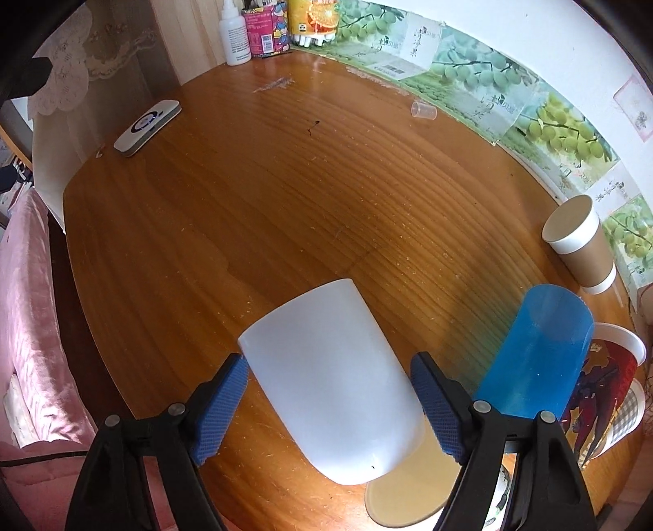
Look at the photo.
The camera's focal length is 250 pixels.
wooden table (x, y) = (265, 196)
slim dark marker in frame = NO
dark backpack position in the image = no dark backpack in this image
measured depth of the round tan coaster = 12.4 cm
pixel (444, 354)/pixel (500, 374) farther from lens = pixel (444, 354)
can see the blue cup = YES
